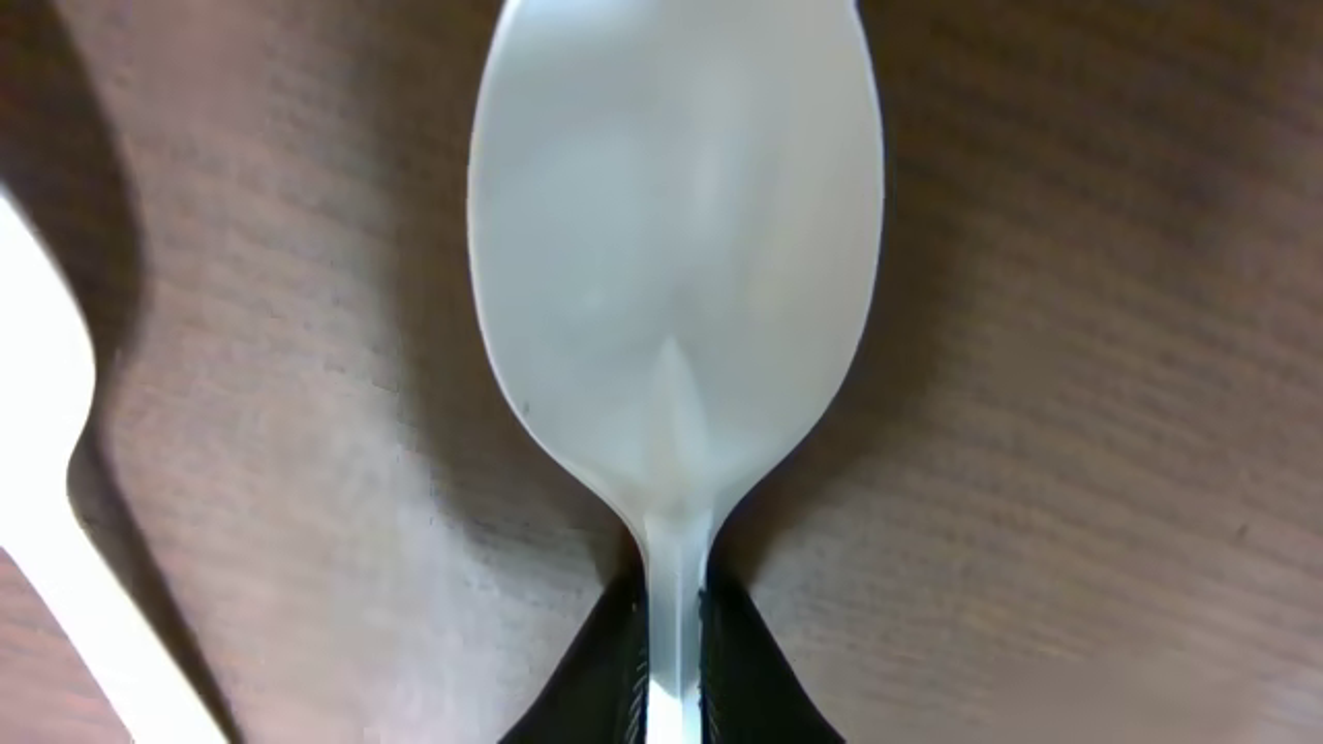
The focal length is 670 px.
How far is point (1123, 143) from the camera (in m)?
0.068
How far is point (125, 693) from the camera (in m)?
0.108
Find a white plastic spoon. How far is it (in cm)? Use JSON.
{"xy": [677, 162], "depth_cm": 6.6}
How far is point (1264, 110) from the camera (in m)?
0.067
